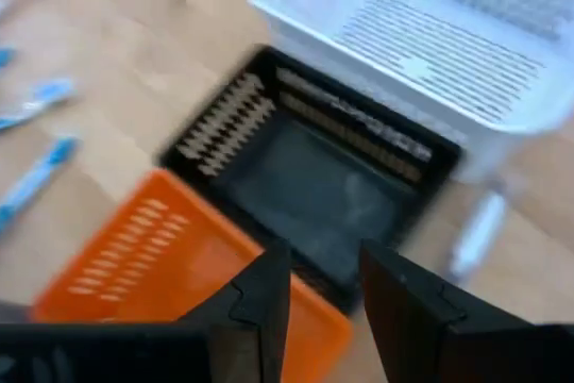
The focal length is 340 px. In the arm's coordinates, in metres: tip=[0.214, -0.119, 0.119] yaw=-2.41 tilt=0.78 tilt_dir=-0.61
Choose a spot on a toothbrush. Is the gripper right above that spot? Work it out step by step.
Toothbrush: pixel (55, 90)
Going straight down, the gripper lands at: (348, 293)
Error right in the image: about -0.268 m
Error up in the image: about 0.195 m
Image right, in the arm's axes = (cos(yaw), sin(yaw)) = (cos(-2.41), sin(-2.41)) = (-0.744, -0.668)
Image up, in the arm's axes = (-sin(yaw), cos(yaw)) = (0.668, -0.744)
Move = error right * image right + error up * image up = -0.268 * (-0.744, -0.668) + 0.195 * (0.668, -0.744) = (0.330, 0.034) m
Goal = tip + move = (0.214, -0.119) + (0.330, 0.034) = (0.544, -0.085) m
Length of the move = sqrt(0.330^2 + 0.034^2) = 0.332 m
Lined up (within 0.02 m)? 0.332 >= 0.02, so no
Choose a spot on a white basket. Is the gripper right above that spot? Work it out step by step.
White basket: pixel (490, 80)
Going straight down, the gripper lands at: (348, 293)
Error right in the image: about 0.112 m
Error up in the image: about 0.146 m
Image right, in the arm's axes = (cos(yaw), sin(yaw)) = (cos(-2.41), sin(-2.41)) = (-0.744, -0.668)
Image up, in the arm's axes = (-sin(yaw), cos(yaw)) = (0.668, -0.744)
Move = error right * image right + error up * image up = 0.112 * (-0.744, -0.668) + 0.146 * (0.668, -0.744) = (0.014, -0.183) m
Goal = tip + move = (0.214, -0.119) + (0.014, -0.183) = (0.228, -0.302) m
Length of the move = sqrt(0.014^2 + (-0.183)^2) = 0.184 m
Lined up (within 0.02 m)? 0.184 >= 0.02, so no
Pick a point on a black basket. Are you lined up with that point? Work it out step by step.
Black basket: pixel (284, 118)
Going straight down, the gripper lands at: (348, 293)
Error right in the image: about -0.041 m
Error up in the image: about 0.134 m
Image right, in the arm's axes = (cos(yaw), sin(yaw)) = (cos(-2.41), sin(-2.41)) = (-0.744, -0.668)
Image up, in the arm's axes = (-sin(yaw), cos(yaw)) = (0.668, -0.744)
Move = error right * image right + error up * image up = -0.041 * (-0.744, -0.668) + 0.134 * (0.668, -0.744) = (0.120, -0.072) m
Goal = tip + move = (0.214, -0.119) + (0.120, -0.072) = (0.334, -0.191) m
Length of the move = sqrt(0.120^2 + (-0.072)^2) = 0.140 m
Lined up (within 0.02 m)? 0.140 >= 0.02, so no
